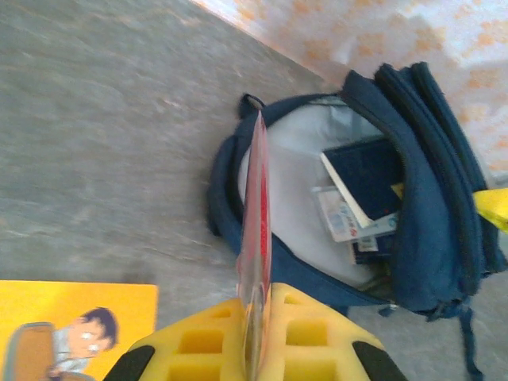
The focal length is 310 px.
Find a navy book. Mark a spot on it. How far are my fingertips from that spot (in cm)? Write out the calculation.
Where the fingertips would meet: at (254, 306), depth ≈ 9.4 cm
Navy book: at (366, 170), depth ≈ 37.8 cm
Forward = object depth − fingertip depth = 37.8 − 9.4 = 28.4 cm
Right of the fingertips ≈ 14.0 cm
Down from the fingertips ≈ -6.0 cm
Straight-line distance = √(forward² + right² + down²) = √(28.4² + 14.0² + (-6.0)²) = 32.2 cm
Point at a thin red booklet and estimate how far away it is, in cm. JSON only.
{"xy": [255, 259], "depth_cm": 7.6}
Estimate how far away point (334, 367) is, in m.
0.057
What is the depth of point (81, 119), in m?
0.359
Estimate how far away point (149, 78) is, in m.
0.425
